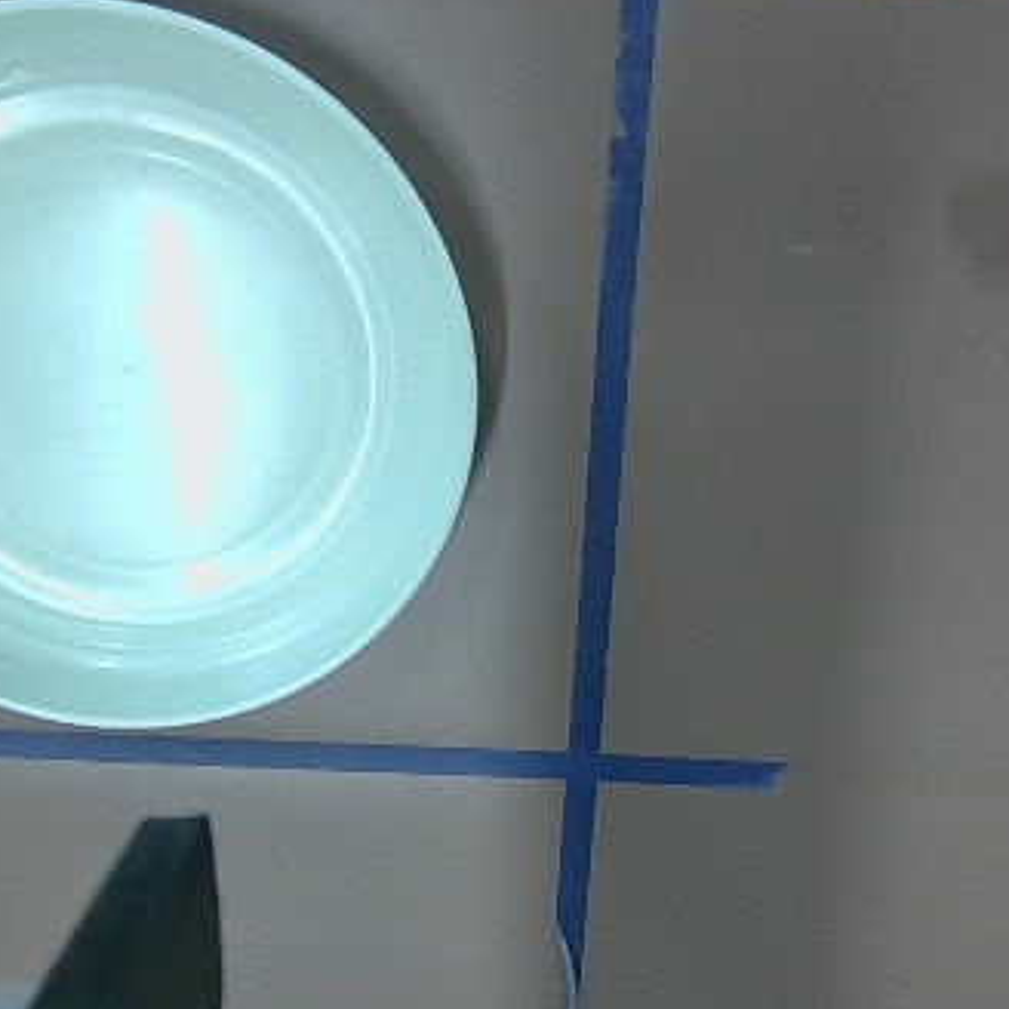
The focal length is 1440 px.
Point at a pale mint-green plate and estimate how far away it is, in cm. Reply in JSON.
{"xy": [103, 355], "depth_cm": 39.6}
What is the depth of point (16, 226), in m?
0.383
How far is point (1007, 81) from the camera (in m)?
0.378
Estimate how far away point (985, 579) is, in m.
0.427
